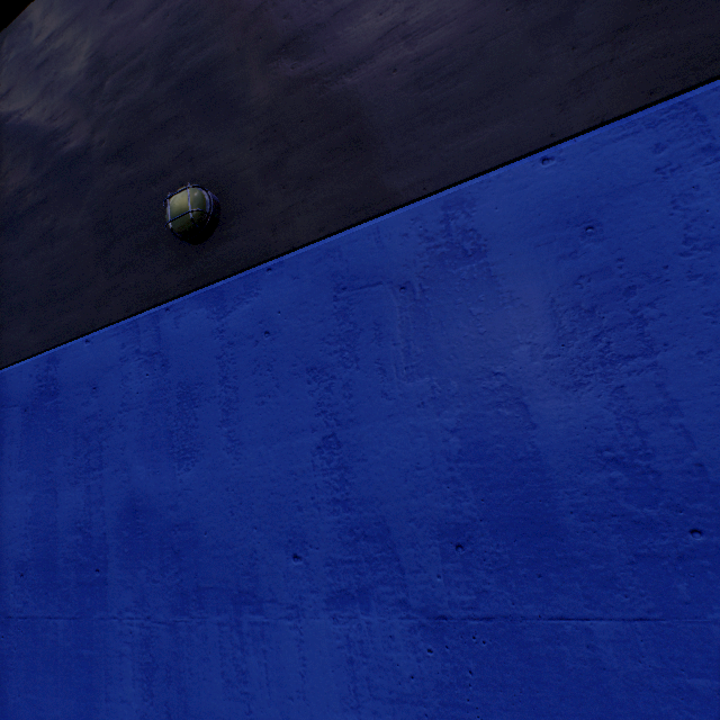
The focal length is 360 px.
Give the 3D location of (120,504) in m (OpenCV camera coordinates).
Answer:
(-1.96, 1.18, 2.95)

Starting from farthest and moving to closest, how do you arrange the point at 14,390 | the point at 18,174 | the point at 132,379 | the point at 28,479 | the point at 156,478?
the point at 18,174
the point at 14,390
the point at 28,479
the point at 132,379
the point at 156,478

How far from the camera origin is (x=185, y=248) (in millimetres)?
3072

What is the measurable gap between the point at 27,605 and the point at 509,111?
545cm

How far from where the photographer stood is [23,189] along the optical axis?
4242 mm

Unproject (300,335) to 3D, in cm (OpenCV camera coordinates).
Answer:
(-41, -17, 251)

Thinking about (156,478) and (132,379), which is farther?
(132,379)

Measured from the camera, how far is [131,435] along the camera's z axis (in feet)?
9.88

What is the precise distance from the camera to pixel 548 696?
1.72m

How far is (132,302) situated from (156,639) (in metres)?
2.69

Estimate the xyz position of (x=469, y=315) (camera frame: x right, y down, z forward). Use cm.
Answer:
(64, -26, 210)

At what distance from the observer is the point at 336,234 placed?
8.30ft

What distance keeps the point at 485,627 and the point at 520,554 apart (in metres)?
0.42

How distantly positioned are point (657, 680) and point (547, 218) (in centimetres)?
225

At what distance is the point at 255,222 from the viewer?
281cm

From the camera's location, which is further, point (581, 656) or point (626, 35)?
point (626, 35)

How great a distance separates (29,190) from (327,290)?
426 centimetres

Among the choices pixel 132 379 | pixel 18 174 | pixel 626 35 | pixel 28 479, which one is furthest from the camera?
pixel 18 174

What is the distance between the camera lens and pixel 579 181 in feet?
6.46

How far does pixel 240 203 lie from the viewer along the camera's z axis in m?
2.90

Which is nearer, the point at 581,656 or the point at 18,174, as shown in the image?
the point at 581,656

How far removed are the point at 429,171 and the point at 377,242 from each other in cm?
55

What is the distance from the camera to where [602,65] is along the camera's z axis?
2.01 metres
